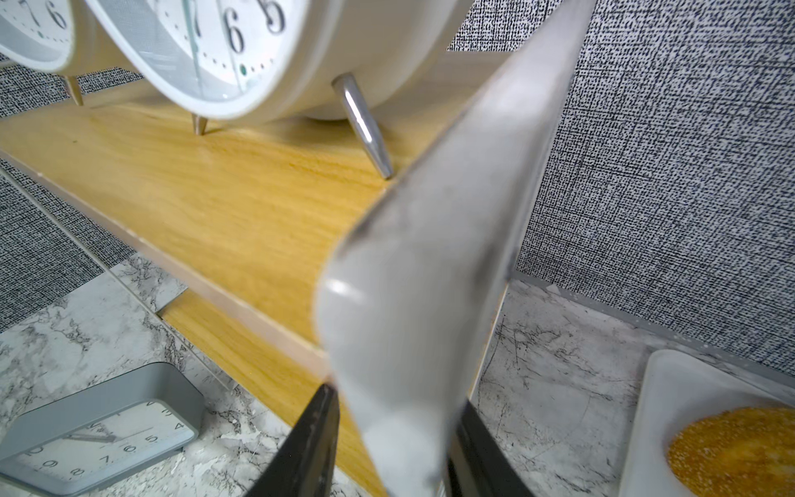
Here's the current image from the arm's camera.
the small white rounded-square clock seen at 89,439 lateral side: Left
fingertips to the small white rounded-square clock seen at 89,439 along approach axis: 10.3 centimeters
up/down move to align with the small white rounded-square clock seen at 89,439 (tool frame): 20.6 centimeters down
